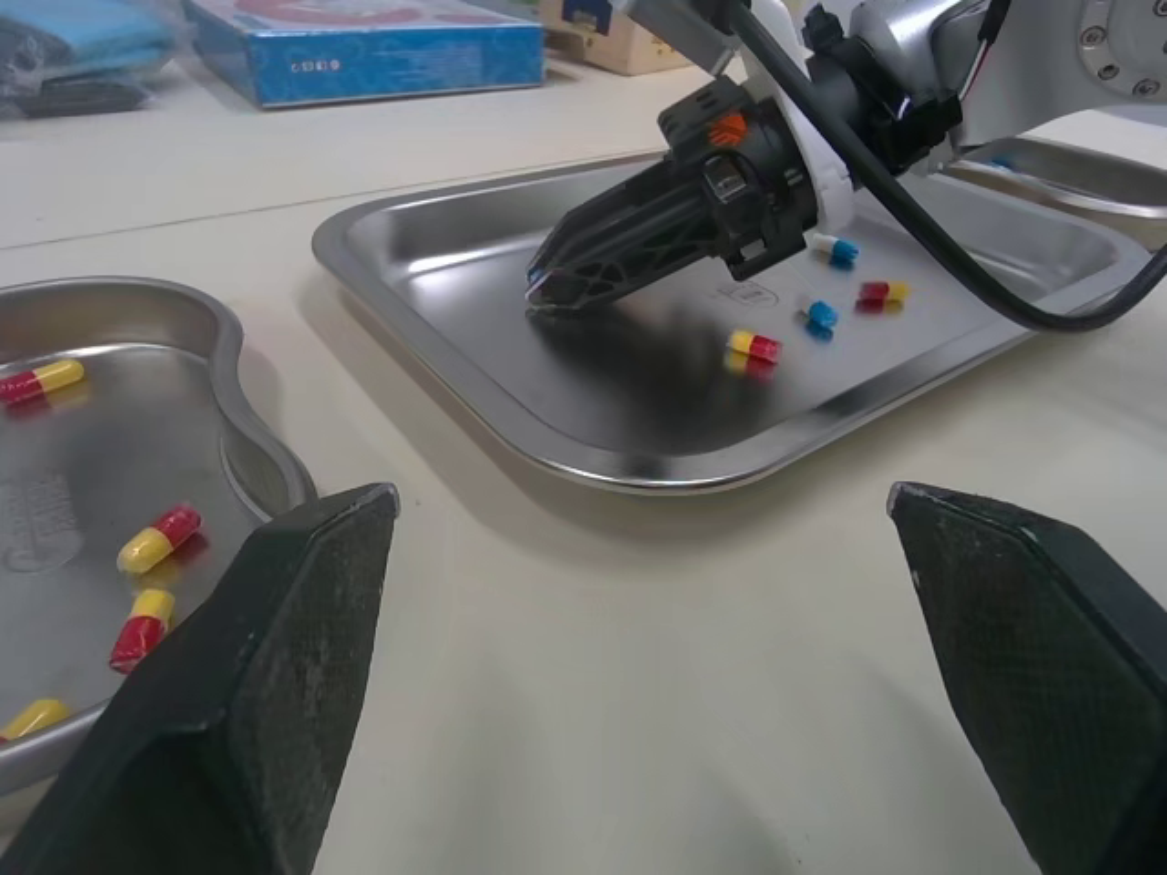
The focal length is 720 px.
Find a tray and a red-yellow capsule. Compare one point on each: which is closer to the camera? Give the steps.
Tray: pixel (159, 429), depth ≈ 18.8 cm
Red-yellow capsule: pixel (152, 611), depth ≈ 13.6 cm
Depths: 13.6 < 18.8
Closer to the camera: red-yellow capsule
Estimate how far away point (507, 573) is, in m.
0.157
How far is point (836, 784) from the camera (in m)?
0.126
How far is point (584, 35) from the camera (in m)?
0.673
